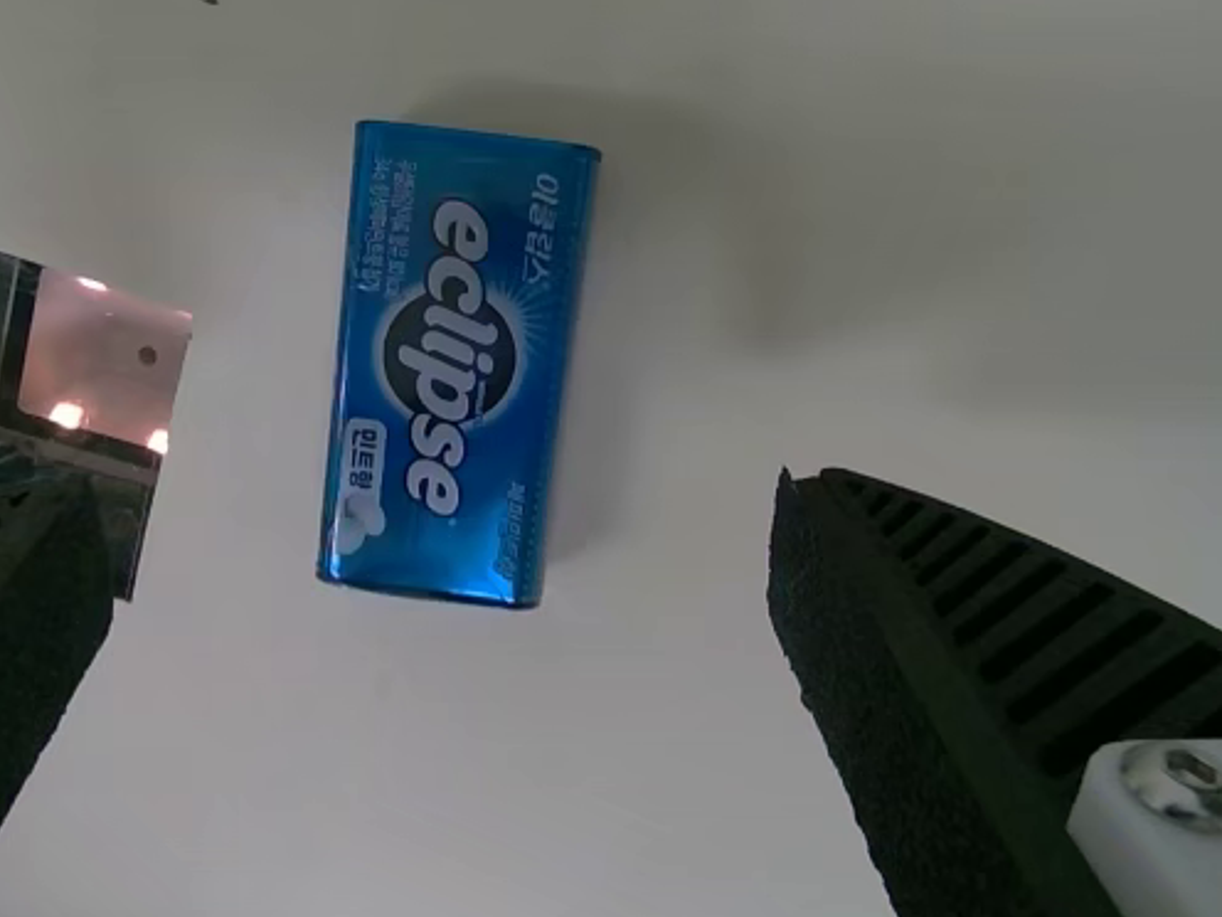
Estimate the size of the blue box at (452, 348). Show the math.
Physical size ≈ 7.5 cm
Edges: (423, 596), (479, 133)
Size in pixels = √((479 − 423)² + (596 − 133)²) = 466 px
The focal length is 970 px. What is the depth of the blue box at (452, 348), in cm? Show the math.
Distance = focal length × physical size ÷ size in pixels = 970 × 7.5 ÷ 466 = 15.6 cm
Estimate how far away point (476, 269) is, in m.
0.154
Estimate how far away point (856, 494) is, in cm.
10.7
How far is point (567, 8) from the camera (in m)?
0.167
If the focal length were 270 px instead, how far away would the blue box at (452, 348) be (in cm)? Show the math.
Distance = focal length × physical size ÷ size in pixels = 270 × 7.5 ÷ 466 = 4.3 cm
